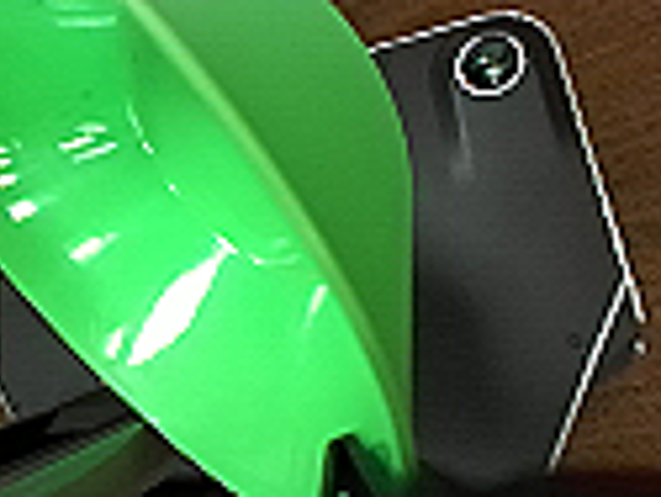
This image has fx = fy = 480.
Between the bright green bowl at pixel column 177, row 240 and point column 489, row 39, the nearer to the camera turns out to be the bright green bowl at pixel column 177, row 240.
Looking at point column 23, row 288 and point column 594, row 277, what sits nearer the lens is point column 23, row 288.
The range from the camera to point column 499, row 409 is 376 millimeters.
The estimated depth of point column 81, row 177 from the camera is 191 millimeters.
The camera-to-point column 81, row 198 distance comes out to 192 millimeters.
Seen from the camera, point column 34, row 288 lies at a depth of 192 millimeters.
